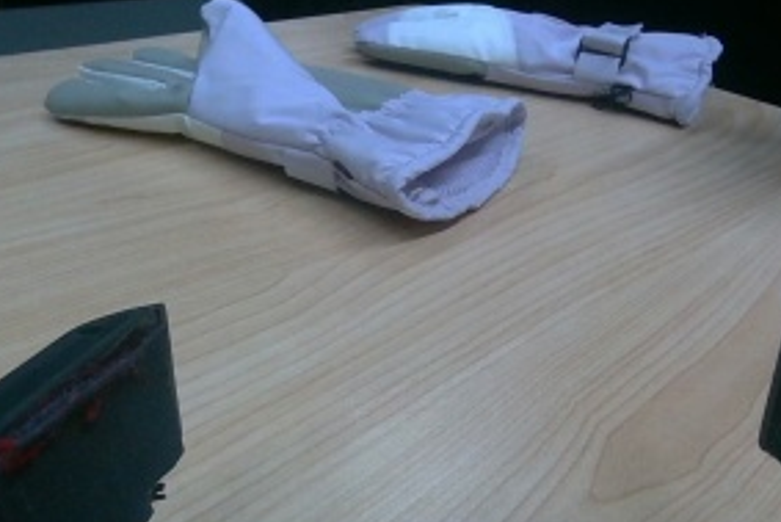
Q1. What's the physical length of the glove near (630,67) (inches)?
A1. 9.3

